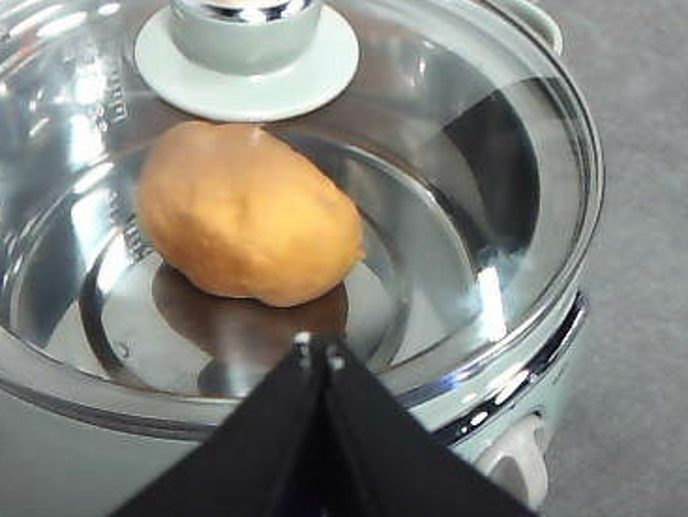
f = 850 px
I need the depth offset of the spot at pixel <218, 283> relative to the spot at pixel <173, 0>, please.
Answer:
8 centimeters.
In this picture, how far from the camera is the spot at pixel <508, 68>?
Answer:
33 centimeters.
Can you tell me which is farther away, the spot at pixel <529, 133> or the spot at pixel <679, 266>?
Answer:
The spot at pixel <679, 266>.
How far back from the lens is the orange-brown potato at <248, 212>?
Answer:
30 centimeters.
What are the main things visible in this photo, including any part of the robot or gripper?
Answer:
Potato-like object, lidded pot, gripper tips, grey surface
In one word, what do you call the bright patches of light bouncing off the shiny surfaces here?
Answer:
Reflections
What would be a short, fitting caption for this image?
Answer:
Gripper above a lidded pot
